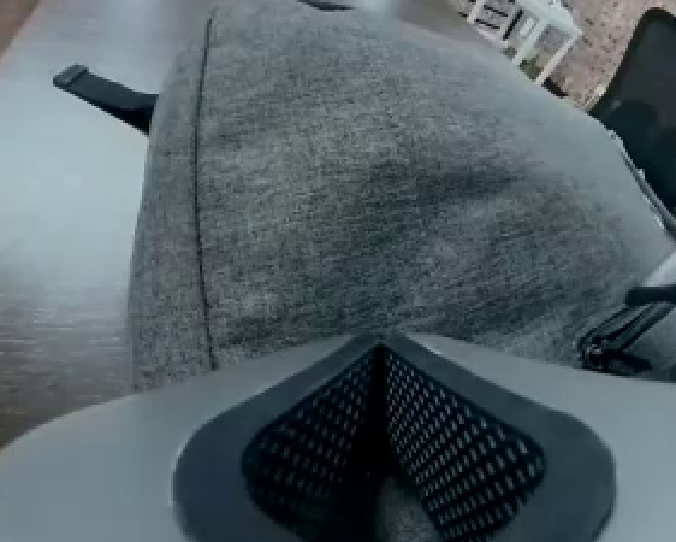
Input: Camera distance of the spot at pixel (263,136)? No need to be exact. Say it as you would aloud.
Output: twelve centimetres
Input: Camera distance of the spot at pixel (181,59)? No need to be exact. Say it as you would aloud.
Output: fourteen centimetres
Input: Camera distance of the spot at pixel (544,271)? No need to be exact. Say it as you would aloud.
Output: thirteen centimetres
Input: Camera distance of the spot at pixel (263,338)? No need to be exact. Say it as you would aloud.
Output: eleven centimetres
